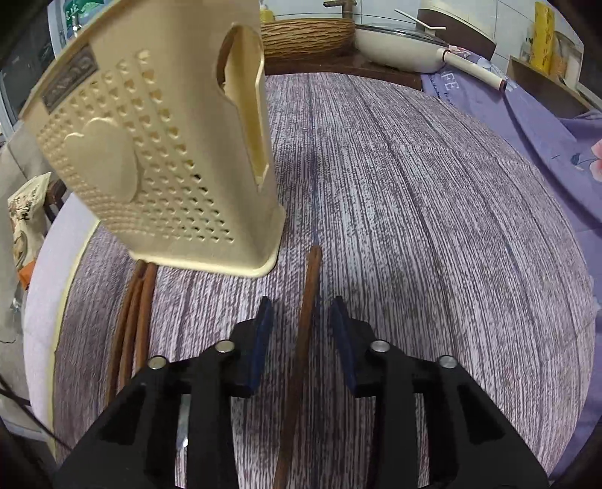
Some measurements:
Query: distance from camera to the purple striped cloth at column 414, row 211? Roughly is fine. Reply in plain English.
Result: The purple striped cloth at column 414, row 211 is at a depth of 16 centimetres.
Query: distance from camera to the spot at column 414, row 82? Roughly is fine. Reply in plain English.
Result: The spot at column 414, row 82 is at a depth of 43 centimetres.
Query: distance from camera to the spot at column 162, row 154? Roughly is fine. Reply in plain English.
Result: The spot at column 162, row 154 is at a depth of 7 centimetres.
